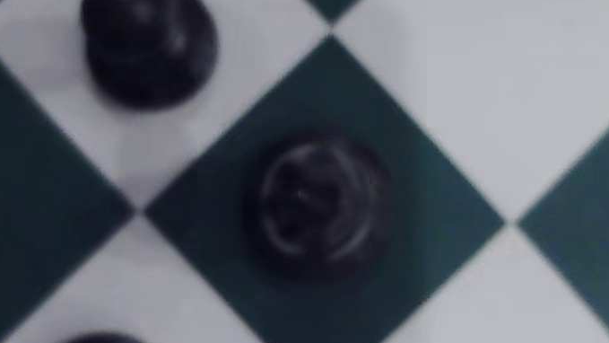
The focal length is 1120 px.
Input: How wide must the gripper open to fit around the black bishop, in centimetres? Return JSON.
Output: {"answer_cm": 1.8}
